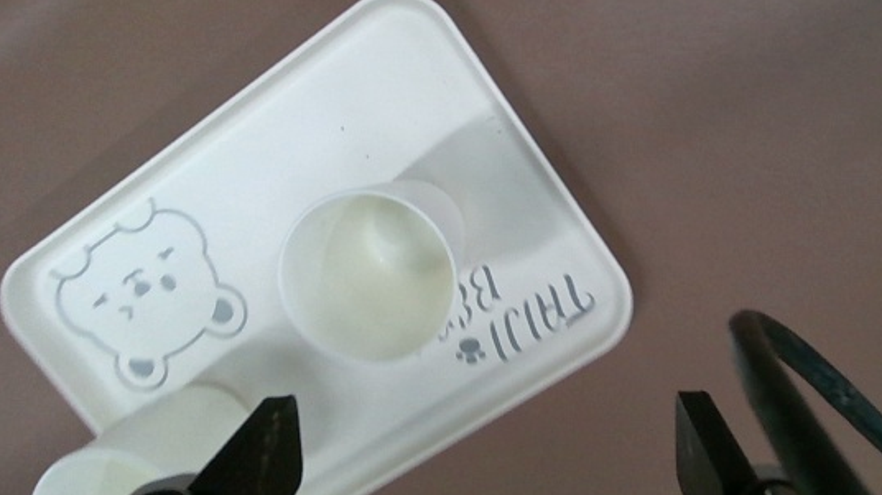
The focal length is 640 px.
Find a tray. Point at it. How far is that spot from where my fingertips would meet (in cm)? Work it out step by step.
Where the fingertips would meet: at (486, 402), depth ≈ 16.4 cm
Tray: at (410, 76), depth ≈ 33.0 cm
Forward = object depth - fingertip depth = 33.0 - 16.4 = 16.6 cm
Right of the fingertips ≈ -5.0 cm
Down from the fingertips ≈ -10.8 cm
Distance = √(forward² + right² + down²) = √(16.6² + (-5.0)² + (-10.8)²) = 20.4 cm
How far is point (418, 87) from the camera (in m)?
0.331
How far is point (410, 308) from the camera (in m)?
0.311
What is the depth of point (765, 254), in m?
0.333
